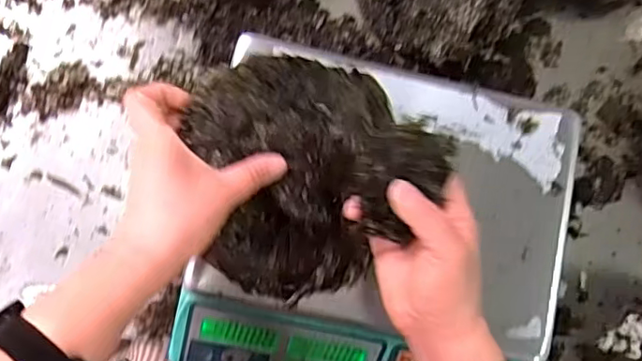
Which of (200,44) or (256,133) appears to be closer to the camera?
(256,133)

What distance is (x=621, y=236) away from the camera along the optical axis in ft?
2.502

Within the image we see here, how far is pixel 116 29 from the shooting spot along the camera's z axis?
26.92 inches

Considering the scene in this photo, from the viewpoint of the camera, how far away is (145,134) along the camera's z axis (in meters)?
0.398

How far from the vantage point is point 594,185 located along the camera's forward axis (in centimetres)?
76.2

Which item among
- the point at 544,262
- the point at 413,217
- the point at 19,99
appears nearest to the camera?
the point at 413,217

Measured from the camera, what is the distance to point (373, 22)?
730mm

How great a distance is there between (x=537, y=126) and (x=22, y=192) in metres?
0.551

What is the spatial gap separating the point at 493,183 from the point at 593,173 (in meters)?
0.290

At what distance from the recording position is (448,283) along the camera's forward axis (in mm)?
403

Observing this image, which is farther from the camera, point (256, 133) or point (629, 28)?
point (629, 28)

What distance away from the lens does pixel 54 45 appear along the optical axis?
670mm

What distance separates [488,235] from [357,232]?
0.160m

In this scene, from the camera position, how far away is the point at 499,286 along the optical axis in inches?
21.05

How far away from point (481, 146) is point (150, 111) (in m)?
0.297

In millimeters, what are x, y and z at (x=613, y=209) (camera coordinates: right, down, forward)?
(367, 36, 763)

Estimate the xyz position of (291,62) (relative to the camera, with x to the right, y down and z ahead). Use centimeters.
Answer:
(-2.4, -9.2, 45.6)

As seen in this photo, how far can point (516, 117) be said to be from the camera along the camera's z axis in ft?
1.796

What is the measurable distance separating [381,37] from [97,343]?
510 mm

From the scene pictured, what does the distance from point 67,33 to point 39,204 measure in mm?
204

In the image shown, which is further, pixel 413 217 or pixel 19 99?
pixel 19 99

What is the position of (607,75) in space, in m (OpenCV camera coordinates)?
(0.368, -0.135, 0.777)

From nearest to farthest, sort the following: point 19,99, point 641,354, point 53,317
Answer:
point 53,317
point 19,99
point 641,354
